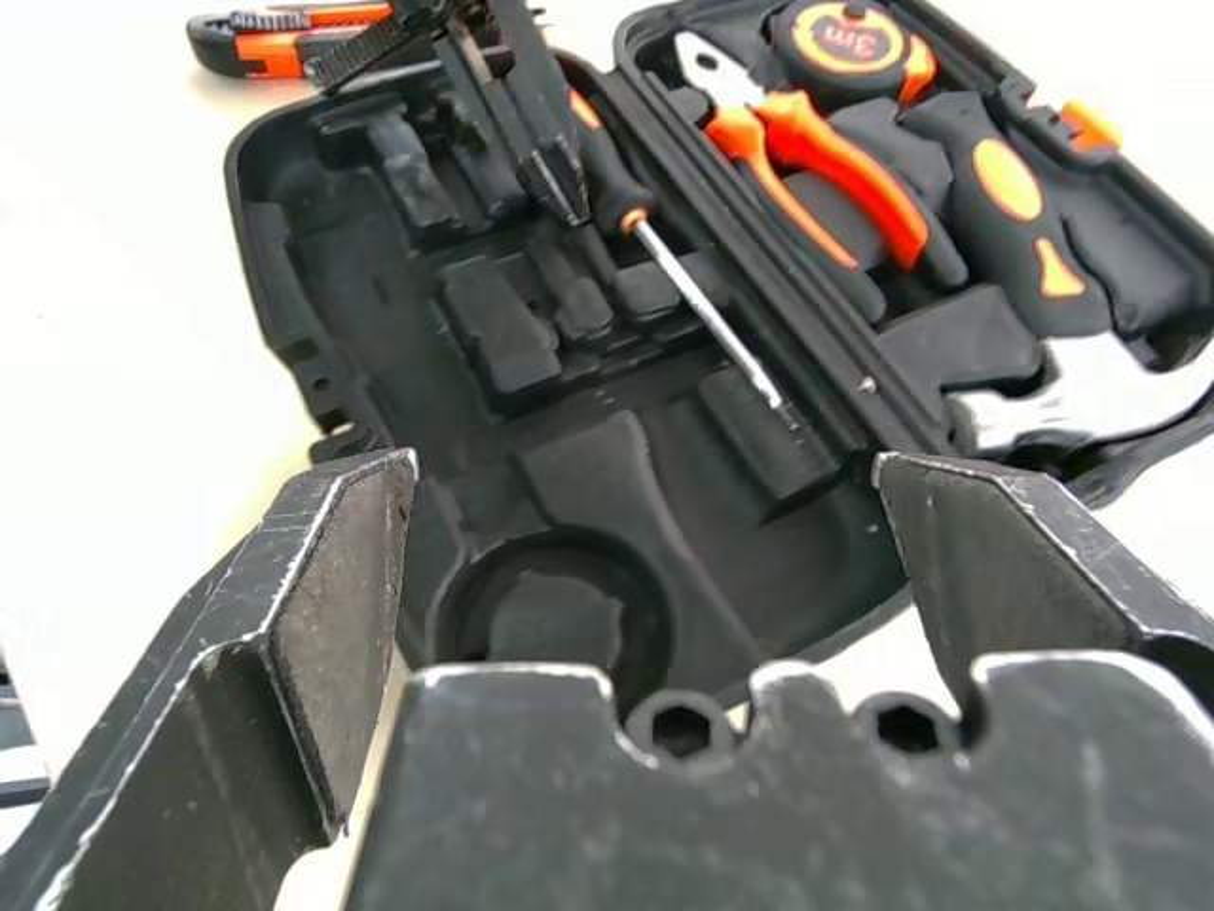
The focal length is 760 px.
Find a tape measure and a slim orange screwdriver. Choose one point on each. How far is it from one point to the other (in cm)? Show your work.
Tape measure: pixel (845, 52), depth ≈ 29.7 cm
Slim orange screwdriver: pixel (621, 207), depth ≈ 25.3 cm
Offset across the image ≈ 11.8 cm
Depth offset = 29.7 - 25.3 = 4.4 cm
Total distance = sqrt(offset across the image^2 + depth offset^2) = sqrt(11.8^2 + 4.4^2) = 12.6 cm
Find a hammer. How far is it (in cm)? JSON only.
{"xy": [1106, 397], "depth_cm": 22.3}
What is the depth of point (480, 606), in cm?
19.0
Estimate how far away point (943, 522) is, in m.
0.087
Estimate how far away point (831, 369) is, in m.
0.218
